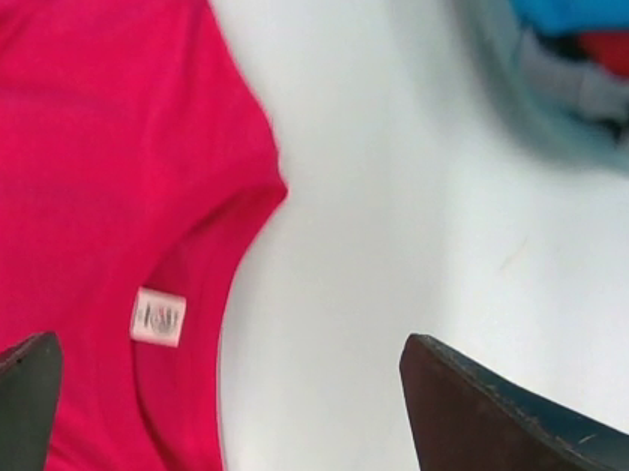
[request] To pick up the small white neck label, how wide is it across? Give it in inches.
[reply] roughly 1.1 inches
